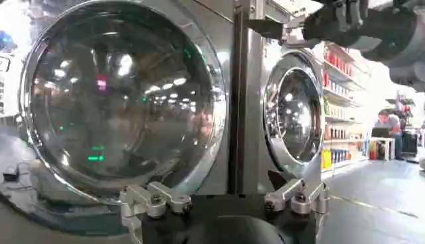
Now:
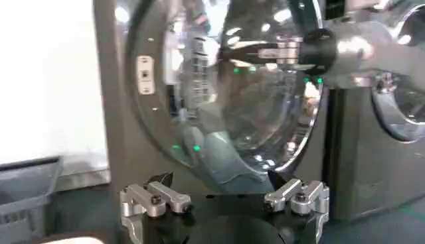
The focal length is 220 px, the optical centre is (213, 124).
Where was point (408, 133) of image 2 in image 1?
[297, 173]
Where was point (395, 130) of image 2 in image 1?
[287, 170]
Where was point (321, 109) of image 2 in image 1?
[223, 148]
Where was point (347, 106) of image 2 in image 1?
[246, 146]
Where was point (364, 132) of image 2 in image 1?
[263, 172]
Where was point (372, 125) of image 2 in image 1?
[269, 165]
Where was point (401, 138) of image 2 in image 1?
[292, 178]
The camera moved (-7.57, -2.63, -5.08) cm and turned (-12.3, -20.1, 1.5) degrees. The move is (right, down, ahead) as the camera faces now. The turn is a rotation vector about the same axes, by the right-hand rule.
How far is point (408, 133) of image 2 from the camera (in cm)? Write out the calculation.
Same point in image 1: (297, 173)
Lens distortion: small
Without the rotation = (297, 173) rotated by (12.3, 20.1, -1.5) degrees = (401, 126)
Parallax in x = 401 − 408 = -7 px, too small to triangulate
Depth ≈ 85.8 cm
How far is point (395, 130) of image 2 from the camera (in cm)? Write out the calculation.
Same point in image 1: (287, 170)
Lens distortion: small
Without the rotation = (287, 170) rotated by (12.3, 20.1, -1.5) degrees = (387, 123)
Parallax in x = 387 − 395 = -8 px, too small to triangulate
Depth ≈ 82.3 cm
